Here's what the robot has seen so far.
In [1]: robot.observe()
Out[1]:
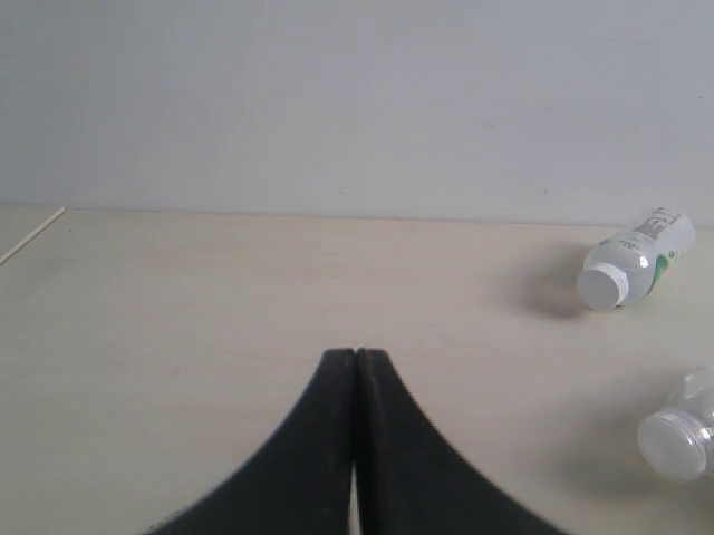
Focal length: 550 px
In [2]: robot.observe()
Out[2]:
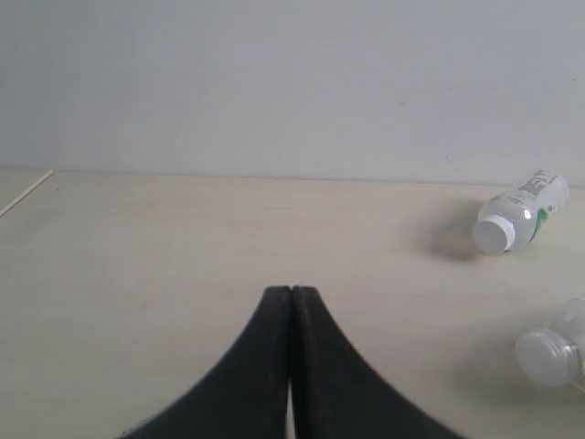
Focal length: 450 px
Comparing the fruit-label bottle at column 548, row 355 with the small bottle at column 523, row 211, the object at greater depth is the small bottle.
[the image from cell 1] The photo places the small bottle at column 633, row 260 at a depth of 50.0 cm.
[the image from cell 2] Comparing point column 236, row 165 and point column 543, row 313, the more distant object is point column 236, row 165.
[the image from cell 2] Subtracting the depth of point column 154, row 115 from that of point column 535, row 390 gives -30.8 cm.
